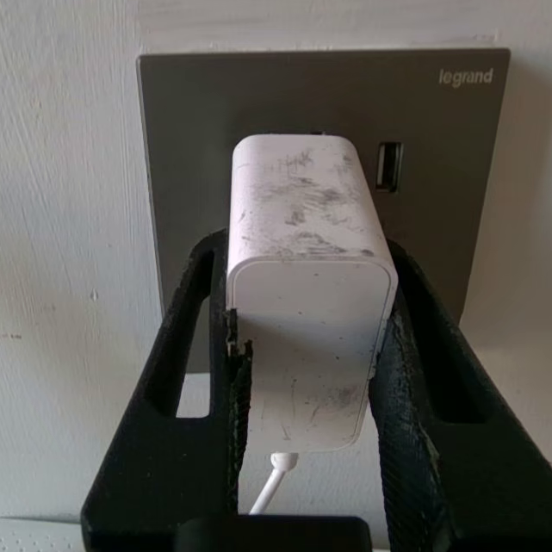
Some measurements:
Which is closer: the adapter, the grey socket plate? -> adapter
